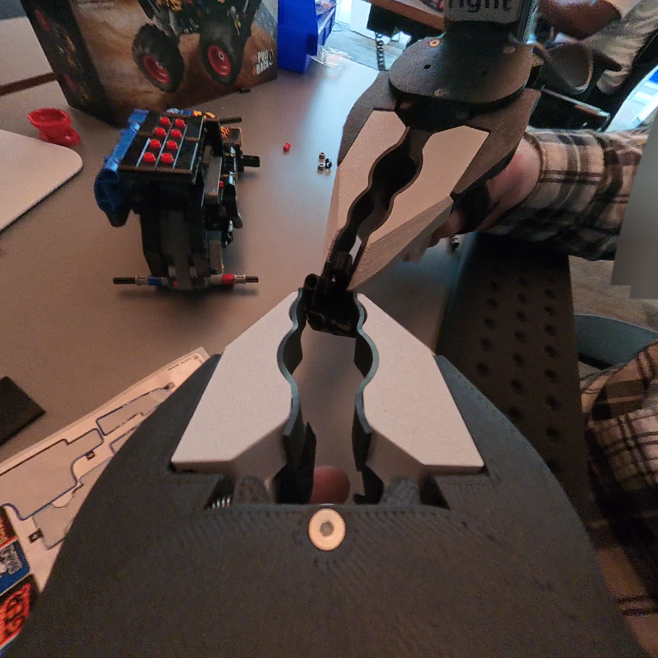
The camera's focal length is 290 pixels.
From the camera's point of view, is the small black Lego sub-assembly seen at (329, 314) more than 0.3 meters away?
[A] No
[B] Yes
A
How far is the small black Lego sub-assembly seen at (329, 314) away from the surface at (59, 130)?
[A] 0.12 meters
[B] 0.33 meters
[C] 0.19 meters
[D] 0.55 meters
B
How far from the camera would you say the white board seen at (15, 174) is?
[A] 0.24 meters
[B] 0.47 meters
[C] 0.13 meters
A
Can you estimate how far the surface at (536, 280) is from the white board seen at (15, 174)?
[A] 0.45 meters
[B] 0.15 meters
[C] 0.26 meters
A
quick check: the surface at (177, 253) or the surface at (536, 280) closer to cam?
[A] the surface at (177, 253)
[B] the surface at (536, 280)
A
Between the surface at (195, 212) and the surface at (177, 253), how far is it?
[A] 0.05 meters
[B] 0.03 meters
B
